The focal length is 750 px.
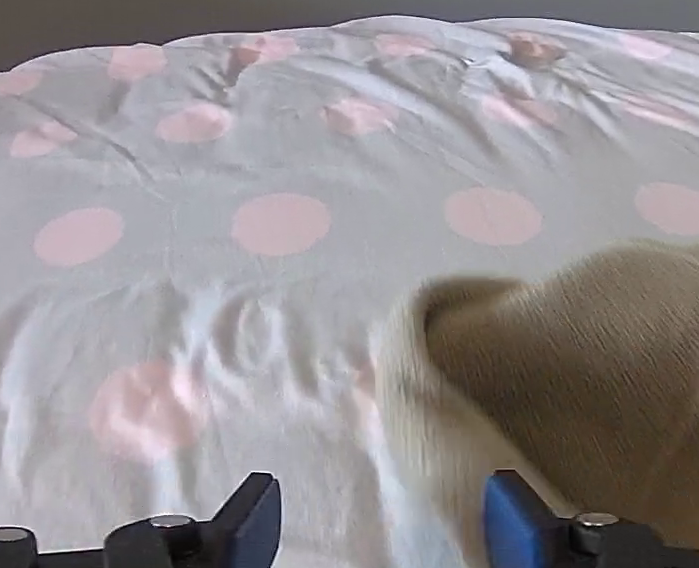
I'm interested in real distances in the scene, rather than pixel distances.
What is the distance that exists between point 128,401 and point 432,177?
29.5 cm

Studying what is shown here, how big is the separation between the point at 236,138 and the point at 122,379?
0.928 feet

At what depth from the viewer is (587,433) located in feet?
0.796

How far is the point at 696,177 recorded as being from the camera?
0.581m

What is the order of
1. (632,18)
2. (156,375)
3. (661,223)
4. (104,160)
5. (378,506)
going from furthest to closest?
(632,18) > (104,160) > (661,223) > (156,375) > (378,506)

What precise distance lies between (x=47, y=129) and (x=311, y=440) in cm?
46.7

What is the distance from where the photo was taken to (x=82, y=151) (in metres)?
0.641

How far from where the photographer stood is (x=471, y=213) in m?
0.544

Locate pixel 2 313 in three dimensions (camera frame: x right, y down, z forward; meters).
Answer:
(-0.239, 0.019, 0.477)

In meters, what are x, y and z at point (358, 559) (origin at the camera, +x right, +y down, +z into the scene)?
(0.003, 0.129, 0.336)

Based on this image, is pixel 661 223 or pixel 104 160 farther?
pixel 104 160

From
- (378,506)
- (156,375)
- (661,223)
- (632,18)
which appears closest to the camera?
(378,506)

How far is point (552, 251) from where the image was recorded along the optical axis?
1.670 feet

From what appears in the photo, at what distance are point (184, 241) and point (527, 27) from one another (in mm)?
520

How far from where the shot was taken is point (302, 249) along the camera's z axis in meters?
0.514

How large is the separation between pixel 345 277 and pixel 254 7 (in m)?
1.222

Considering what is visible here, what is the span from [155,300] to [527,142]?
340 millimetres

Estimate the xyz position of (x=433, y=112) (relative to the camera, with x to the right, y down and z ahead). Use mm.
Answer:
(75, -156, 666)

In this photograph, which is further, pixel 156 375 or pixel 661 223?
pixel 661 223

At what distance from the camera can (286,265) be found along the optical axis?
50.1cm

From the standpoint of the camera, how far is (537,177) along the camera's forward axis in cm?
58.2

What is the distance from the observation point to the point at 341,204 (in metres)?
0.554

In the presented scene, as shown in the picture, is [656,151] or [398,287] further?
[656,151]
